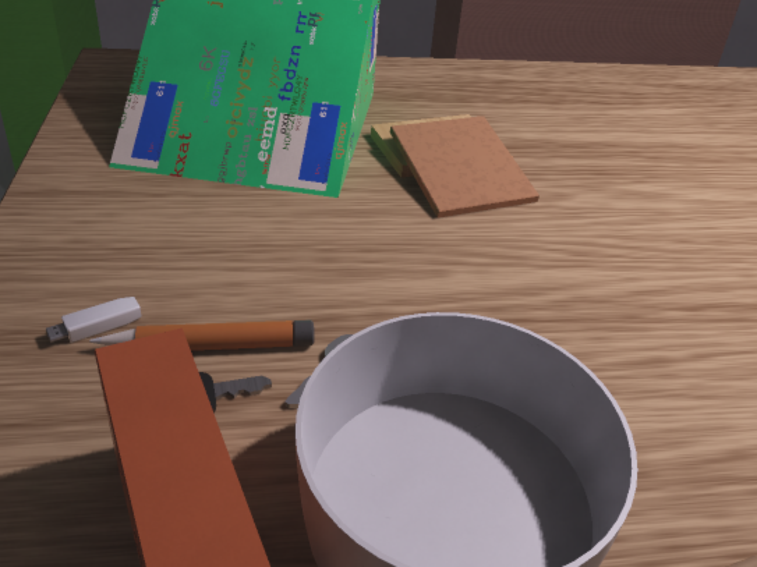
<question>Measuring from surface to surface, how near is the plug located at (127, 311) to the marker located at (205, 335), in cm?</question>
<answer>0.7 centimetres</answer>
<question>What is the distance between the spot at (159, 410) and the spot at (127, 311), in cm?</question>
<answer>10.9 centimetres</answer>
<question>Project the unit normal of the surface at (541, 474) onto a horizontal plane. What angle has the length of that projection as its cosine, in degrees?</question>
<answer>90°</answer>
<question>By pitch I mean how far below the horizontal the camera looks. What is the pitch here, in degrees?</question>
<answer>39°</answer>
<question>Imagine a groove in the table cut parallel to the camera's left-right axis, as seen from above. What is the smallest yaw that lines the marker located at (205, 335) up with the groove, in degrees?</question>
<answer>7°</answer>
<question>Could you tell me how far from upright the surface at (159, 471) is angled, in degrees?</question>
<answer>90°</answer>
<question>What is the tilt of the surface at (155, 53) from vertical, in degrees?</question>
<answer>51°</answer>
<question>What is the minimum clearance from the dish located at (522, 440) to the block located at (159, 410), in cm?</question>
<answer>1.9 centimetres</answer>
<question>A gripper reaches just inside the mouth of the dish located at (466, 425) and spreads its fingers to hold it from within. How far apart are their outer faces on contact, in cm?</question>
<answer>10.4 centimetres</answer>
